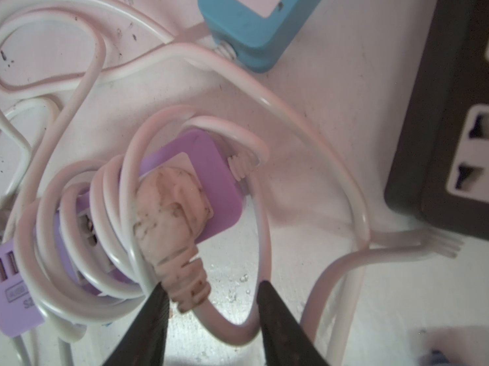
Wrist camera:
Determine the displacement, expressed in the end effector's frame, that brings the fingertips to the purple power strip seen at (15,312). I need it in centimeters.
left: 11.7, down: 4.1 and forward: 1.8
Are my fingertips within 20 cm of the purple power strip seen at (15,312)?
yes
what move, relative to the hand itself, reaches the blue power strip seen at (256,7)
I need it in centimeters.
right: 2.1, up: 10.6 and forward: 7.0
